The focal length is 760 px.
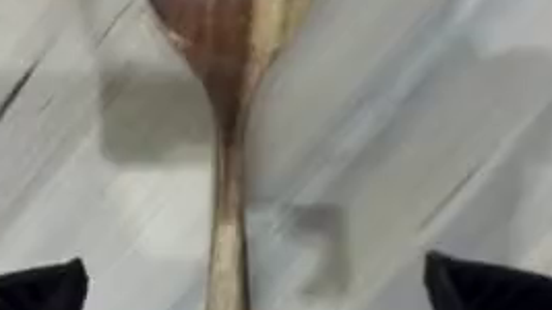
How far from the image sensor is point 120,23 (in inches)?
12.46

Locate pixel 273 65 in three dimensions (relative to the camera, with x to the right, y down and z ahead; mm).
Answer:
(-1, -37, 321)

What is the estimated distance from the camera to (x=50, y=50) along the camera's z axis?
317 millimetres

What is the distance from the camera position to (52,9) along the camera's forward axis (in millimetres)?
315

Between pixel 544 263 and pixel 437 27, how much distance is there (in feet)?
0.382

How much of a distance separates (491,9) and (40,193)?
20.7cm

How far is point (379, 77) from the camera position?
32.4cm

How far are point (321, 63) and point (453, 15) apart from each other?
58 millimetres

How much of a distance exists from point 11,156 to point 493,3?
0.700ft

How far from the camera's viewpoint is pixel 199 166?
0.328 meters

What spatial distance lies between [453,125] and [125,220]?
14.9 cm

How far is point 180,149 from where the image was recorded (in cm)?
32.7

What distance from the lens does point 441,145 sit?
33.0 centimetres

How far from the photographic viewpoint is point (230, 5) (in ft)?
0.970

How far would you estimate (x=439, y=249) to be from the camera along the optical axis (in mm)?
338

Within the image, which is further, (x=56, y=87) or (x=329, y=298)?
(x=329, y=298)

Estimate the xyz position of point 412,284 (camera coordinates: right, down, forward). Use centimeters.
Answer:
(6.1, 5.9, 34.1)

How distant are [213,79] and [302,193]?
0.064 meters

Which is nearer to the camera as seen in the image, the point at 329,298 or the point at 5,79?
the point at 5,79

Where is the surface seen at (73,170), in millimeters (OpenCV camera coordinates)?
(-88, 7, 327)

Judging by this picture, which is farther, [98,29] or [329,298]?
[329,298]
